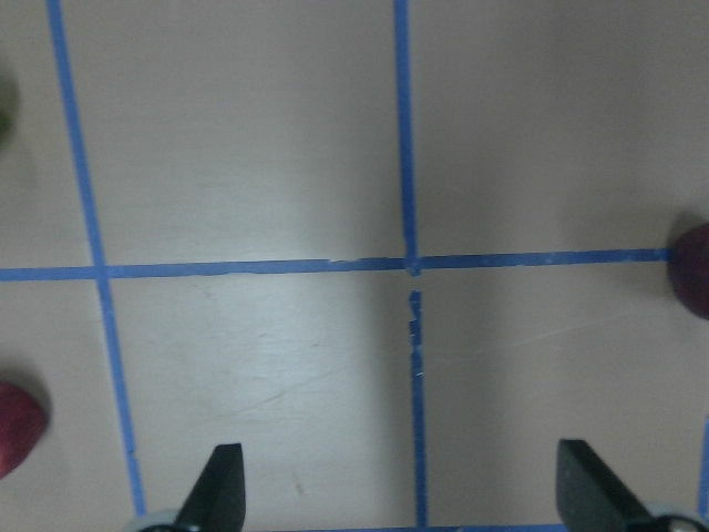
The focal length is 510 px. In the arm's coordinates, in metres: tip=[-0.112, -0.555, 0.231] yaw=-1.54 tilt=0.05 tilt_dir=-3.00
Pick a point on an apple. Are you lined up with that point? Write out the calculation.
Apple: pixel (23, 418)
Spot straight below the gripper: (373, 291)
Error right in the image ~ -0.272 m
Error up in the image ~ -0.091 m
Image right, in the arm's axes = (cos(yaw), sin(yaw)) = (cos(-1.54), sin(-1.54)) = (0.031, -1.000)
Image up, in the arm's axes = (-sin(yaw), cos(yaw)) = (1.000, 0.031)
Move = error right * image right + error up * image up = -0.272 * (0.031, -1.000) + (-0.091) * (1.000, 0.031) = (-0.099, 0.269) m
New position = tip + move = (-0.112, -0.555) + (-0.099, 0.269) = (-0.211, -0.286) m
Length of the move = sqrt((-0.099)**2 + 0.269**2) = 0.287 m
Lined up (within 0.02 m)? 0.287 >= 0.02, so no
